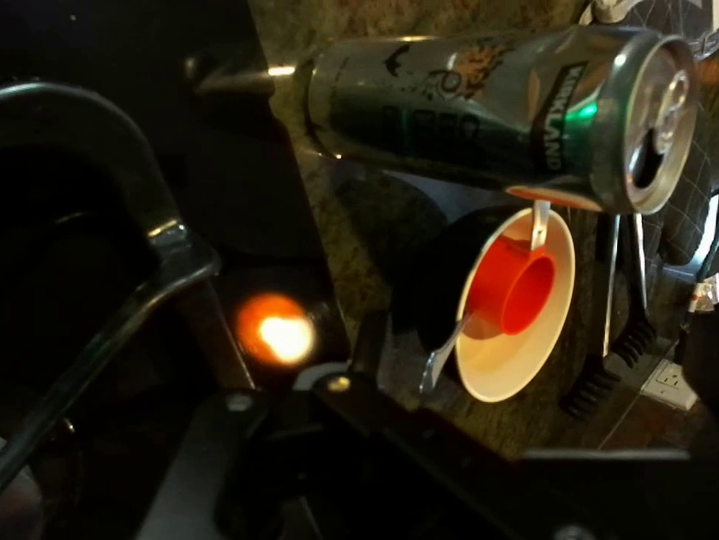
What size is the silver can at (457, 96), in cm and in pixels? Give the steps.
Real span ~ 15.7 cm
Edges: (312, 76), (693, 130)
Apparent span = sqrt((693 - 312)**2 + (130 - 76)**2) = 385 px
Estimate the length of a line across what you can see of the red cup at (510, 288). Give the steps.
Real span ~ 4.9 cm
Edges: (494, 326), (529, 245)
Apparent span = sqrt((529 - 494)**2 + (326 - 245)**2) = 88 px
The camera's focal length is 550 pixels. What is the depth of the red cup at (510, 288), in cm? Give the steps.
Depth = focal length * real span / apparent span = 550 * 4.9 / 88 = 30.6 cm
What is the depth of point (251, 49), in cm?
22.7
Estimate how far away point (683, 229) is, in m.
0.585
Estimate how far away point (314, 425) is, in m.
0.111
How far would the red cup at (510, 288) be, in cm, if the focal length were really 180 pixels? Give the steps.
Depth = focal length * real span / apparent span = 180 * 4.9 / 88 = 10.0 cm
